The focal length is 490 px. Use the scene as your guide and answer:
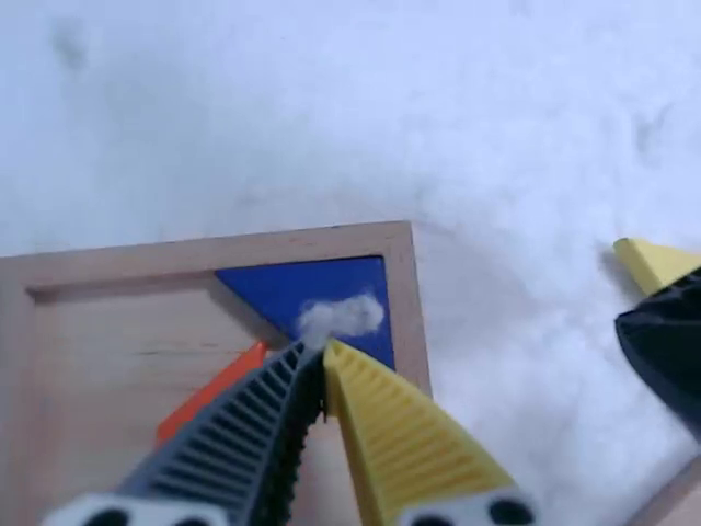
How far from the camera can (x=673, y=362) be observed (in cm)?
9.4

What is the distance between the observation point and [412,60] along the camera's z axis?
0.166 metres

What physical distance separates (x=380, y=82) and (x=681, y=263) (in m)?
0.107

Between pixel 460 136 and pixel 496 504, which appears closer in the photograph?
pixel 496 504

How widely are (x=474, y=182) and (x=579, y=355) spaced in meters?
0.061

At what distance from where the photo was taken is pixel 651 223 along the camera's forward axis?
0.511 ft

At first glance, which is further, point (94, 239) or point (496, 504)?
point (94, 239)

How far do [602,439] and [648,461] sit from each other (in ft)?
0.046

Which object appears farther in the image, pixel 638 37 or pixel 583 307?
pixel 638 37

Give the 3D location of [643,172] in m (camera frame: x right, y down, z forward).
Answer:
(0.094, -0.029, 0.159)

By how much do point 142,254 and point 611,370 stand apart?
0.469 ft

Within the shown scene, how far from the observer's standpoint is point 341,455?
13.7 centimetres

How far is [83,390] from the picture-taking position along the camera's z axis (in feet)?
0.460

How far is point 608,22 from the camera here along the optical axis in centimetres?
17.1

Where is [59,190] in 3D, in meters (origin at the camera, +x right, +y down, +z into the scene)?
(-0.090, -0.022, 0.153)

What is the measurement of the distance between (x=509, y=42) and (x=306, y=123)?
75 mm

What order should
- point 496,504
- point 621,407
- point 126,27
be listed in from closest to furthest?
point 496,504
point 621,407
point 126,27

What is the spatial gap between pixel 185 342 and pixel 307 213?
0.172ft

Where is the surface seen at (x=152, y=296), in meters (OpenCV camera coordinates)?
(-0.058, 0.010, 0.146)

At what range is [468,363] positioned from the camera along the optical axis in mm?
145

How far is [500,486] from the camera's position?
3.17 inches

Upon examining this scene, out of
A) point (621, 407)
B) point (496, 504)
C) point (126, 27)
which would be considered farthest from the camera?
point (126, 27)

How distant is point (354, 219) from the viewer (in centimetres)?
15.3
